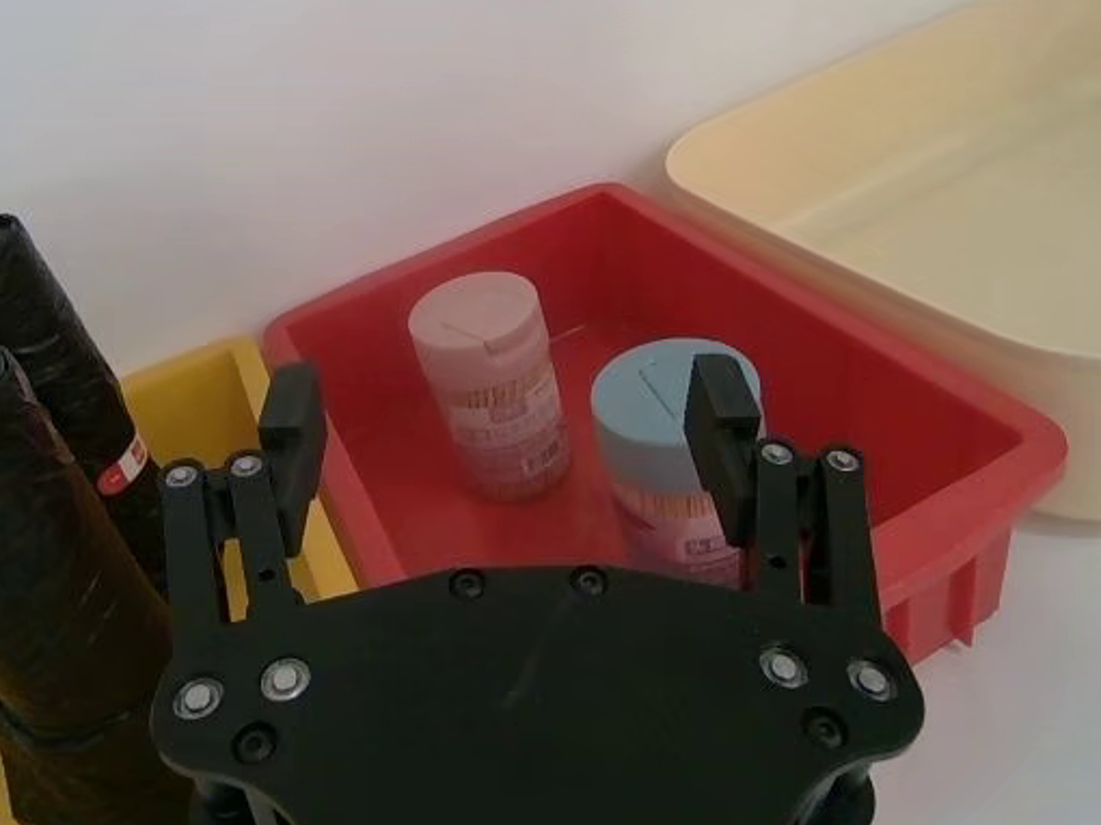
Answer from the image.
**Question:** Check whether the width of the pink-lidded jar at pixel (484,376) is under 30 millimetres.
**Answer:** no

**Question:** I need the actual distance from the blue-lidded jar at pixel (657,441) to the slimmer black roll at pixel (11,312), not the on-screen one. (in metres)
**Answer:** 0.197 metres

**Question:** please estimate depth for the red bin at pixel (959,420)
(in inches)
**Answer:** 10.0 inches

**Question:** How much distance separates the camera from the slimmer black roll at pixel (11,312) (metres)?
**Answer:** 0.258 metres

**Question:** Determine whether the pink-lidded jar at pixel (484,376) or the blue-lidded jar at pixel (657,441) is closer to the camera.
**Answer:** the blue-lidded jar

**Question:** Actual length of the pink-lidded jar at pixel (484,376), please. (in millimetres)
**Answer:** 91 millimetres

